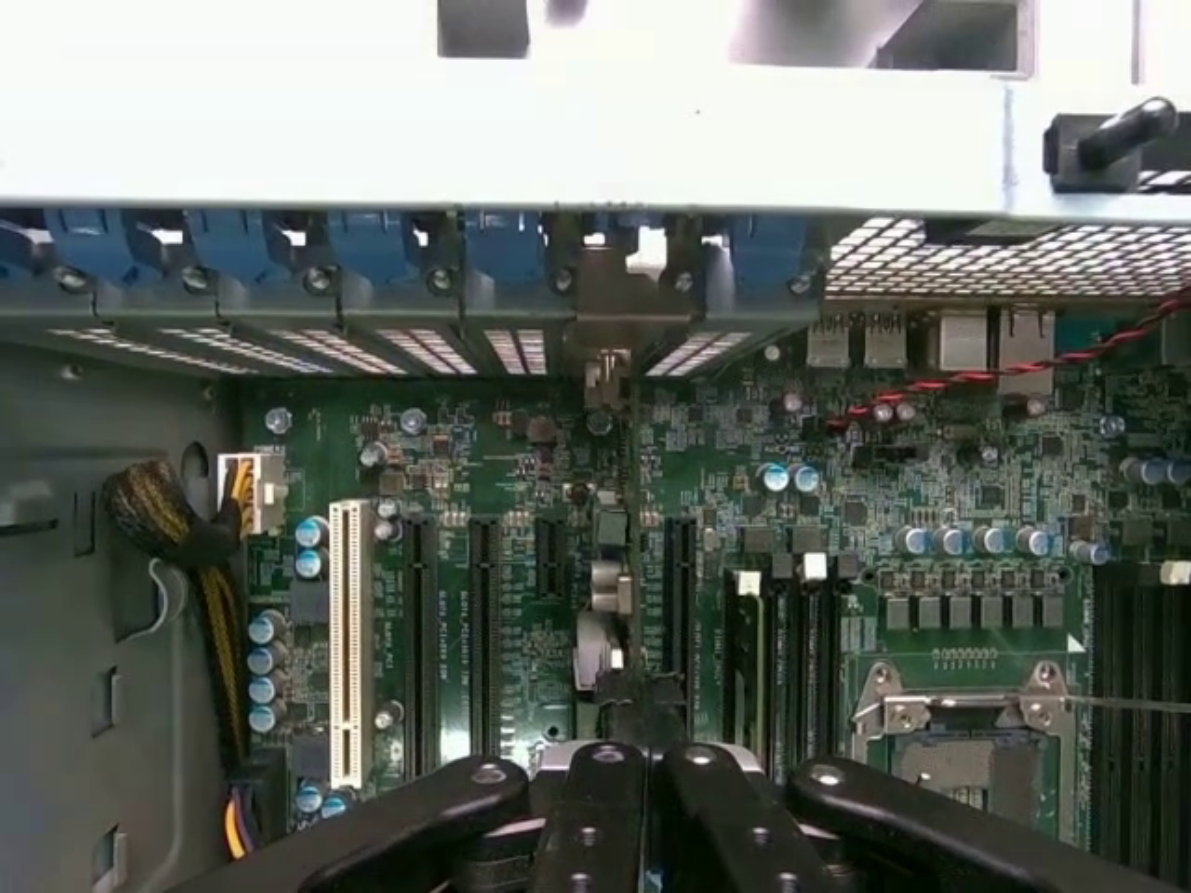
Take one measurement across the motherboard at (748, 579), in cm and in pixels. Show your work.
Physical span ≈ 27.6 cm
Edge pixels: (246, 568), (1094, 588)
Span in the image = √((1094 - 246)² + (588 - 568)²) = 848 px
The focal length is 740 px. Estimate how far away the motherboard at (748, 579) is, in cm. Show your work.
Distance = focal length · physical span / span in the image = 740 · 27.6 / 848 = 24.1 cm
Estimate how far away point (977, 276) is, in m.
0.181
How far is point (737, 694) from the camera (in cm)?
23.0
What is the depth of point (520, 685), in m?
0.232
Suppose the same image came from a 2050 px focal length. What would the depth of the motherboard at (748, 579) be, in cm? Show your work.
Distance = focal length · physical span / span in the image = 2050 · 27.6 / 848 = 66.7 cm
